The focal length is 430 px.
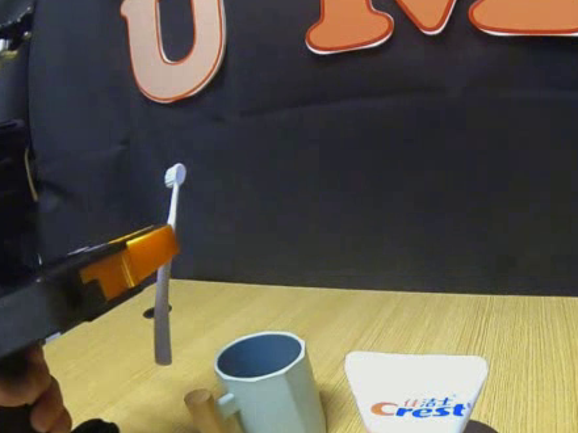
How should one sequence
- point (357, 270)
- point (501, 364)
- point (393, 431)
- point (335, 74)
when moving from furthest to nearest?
1. point (357, 270)
2. point (335, 74)
3. point (501, 364)
4. point (393, 431)

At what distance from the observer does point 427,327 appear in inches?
17.59

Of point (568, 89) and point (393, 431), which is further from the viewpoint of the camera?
point (568, 89)

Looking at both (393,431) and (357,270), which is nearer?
(393,431)

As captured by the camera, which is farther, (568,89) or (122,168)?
(122,168)

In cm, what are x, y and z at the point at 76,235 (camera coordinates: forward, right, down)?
(84.8, -47.7, 2.5)

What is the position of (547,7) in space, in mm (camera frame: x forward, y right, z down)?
(332, 240, -267)

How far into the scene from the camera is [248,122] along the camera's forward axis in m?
0.604

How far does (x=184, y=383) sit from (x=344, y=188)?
340 mm

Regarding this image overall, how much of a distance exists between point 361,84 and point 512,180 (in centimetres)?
22.2

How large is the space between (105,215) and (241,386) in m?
0.680

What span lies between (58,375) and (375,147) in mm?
560

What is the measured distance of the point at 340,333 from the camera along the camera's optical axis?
47.5cm

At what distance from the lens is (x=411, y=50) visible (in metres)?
0.440

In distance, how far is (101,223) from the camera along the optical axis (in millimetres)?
837

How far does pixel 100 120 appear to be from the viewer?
2.586 ft

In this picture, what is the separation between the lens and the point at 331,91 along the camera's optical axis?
1.690 feet

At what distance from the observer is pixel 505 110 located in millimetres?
408

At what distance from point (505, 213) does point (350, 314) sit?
0.793 ft

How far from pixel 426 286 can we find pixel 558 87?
34.3 centimetres

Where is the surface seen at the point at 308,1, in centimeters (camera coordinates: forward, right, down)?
(48.5, 0.1, -31.7)

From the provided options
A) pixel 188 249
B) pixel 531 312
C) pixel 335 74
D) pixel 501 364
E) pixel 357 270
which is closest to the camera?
pixel 501 364

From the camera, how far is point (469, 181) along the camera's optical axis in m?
0.462
